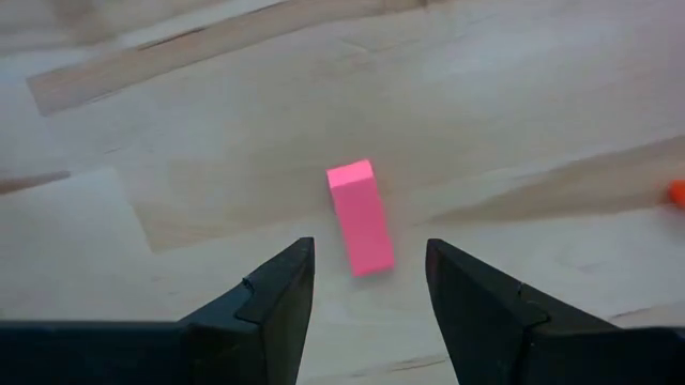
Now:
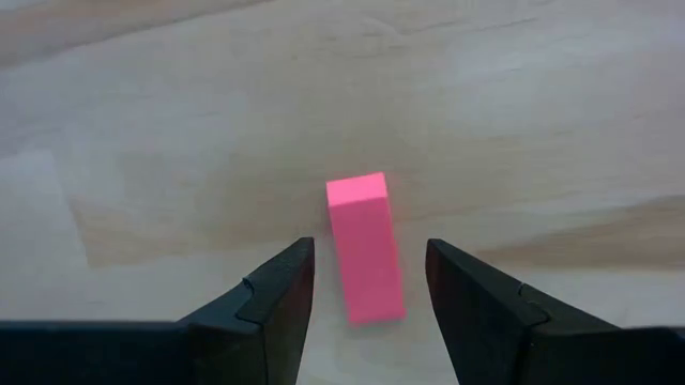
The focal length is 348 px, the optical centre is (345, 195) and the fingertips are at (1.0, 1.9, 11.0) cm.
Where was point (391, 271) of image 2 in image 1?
[382, 232]
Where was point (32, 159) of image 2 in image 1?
[98, 175]
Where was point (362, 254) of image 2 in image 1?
[358, 221]
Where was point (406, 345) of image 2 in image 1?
[400, 292]
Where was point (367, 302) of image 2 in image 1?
[365, 257]
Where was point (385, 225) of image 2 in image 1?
[376, 198]
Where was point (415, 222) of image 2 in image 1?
[398, 193]
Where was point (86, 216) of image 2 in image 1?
[146, 213]
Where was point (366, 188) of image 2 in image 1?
[357, 172]
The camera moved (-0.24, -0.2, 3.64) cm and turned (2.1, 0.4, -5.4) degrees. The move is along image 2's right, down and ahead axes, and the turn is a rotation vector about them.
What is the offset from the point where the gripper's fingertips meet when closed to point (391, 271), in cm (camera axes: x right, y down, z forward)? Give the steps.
Match in image 1: (382, 232)
Lens distortion: small
With the camera's turn undone = (382, 232) rotated by (-2.1, -0.4, 5.4) degrees = (375, 248)
Shift in y = 248 - 271 = -23 px
Pixels from centre = 248 - 195 = 53 px
Depth = (focal length * move down - pixels from centre * move ahead) / shift = (348 * (-0.2) - 53 * 3.64) / (-23) = (-69.6 - 192.92) / (-23) = -262.52 / (-23) = 11.4 cm
Right of the camera = (x - centre x) * depth / focal length = (391 - 345) * 11.4 / 348 = 1.5 cm
Down from the camera = (y - centre y) * depth / focal length = (271 - 195) * 11.4 / 348 = 2.5 cm
From the fingertips = (right, down, depth) - fingertips = (1.5, 2.5, 11.4) - (1.0, 1.9, 11.0) = (0.5, 0.6, 0.4) cm
Would the fingertips close on that exact spot? yes
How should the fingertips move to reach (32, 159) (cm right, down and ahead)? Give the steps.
Match in image 1: (98, 175)
Lens distortion: small
With the camera's turn undone = (98, 175) rotated by (-2.1, -0.4, 5.4) degrees = (97, 164)
Shift in x = 97 - 32 = 65 px
Pixels from centre = 97 - 345 = -248 px
Depth = (focal length * move right - pixels from centre * move ahead) / shift = (348 * (-0.24) - (-248) * 3.64) / 65 = (-83.52 - (-902.72)) / 65 = 819.2 / 65 = 12.6 cm
Right of the camera: about -11.5 cm
Down from the camera: about -1.3 cm
From the fingertips = (right, down, depth) - fingertips = (-11.5, -1.3, 12.6) - (1.0, 1.9, 11.0) = (-12.5, -3.2, 1.6) cm
Would the fingertips close on that exact spot? no
